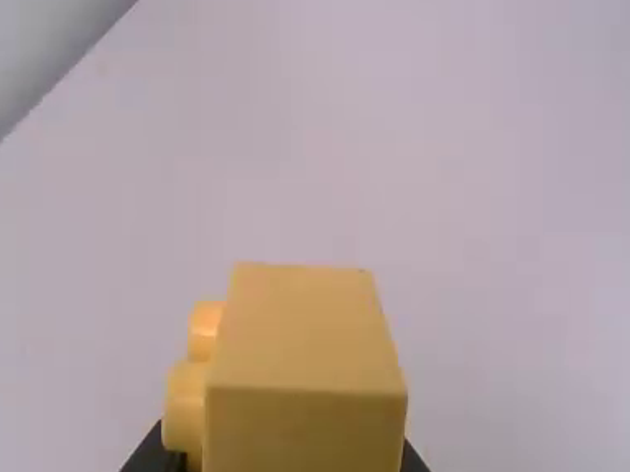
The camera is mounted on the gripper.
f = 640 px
(1) In the actual world, the spot at pixel (186, 377) is how far from the spot at pixel (97, 421)? In centimetres, please.
Solution: 26.4
(2) What's the range from the camera to the spot at pixel (227, 140)? In centimetres, please.
Solution: 32.7
(3) If you stretched a string from the spot at pixel (372, 51) straight to the spot at pixel (517, 185), how long would it be? In centimetres, please.
Solution: 9.8
(4) Depth to the spot at pixel (186, 377), please. In centimetres, please.
Solution: 7.0
(5) How far is the spot at pixel (201, 22) to the spot at pixel (430, 157)? In centimetres, please.
Solution: 16.3
